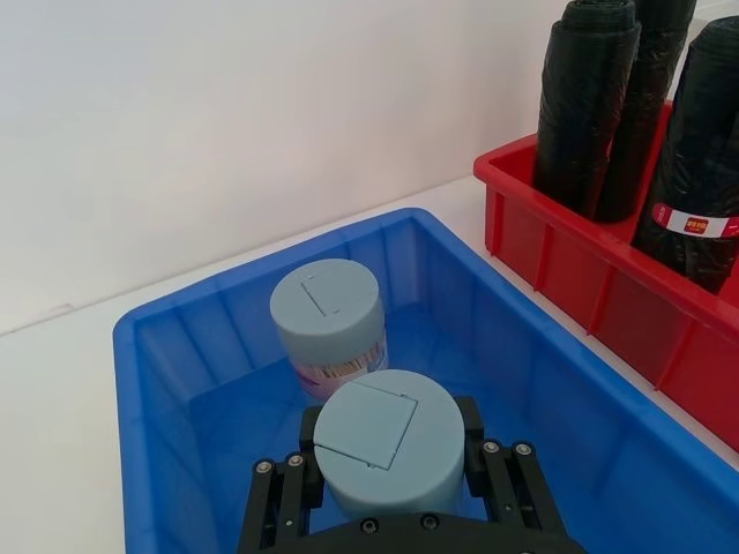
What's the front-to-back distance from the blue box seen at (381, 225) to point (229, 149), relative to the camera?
0.065 m
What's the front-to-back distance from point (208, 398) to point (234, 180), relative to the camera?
0.081 m
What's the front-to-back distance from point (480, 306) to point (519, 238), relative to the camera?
0.077 m
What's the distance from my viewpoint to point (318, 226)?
0.394 m
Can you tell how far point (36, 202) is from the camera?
0.289 m
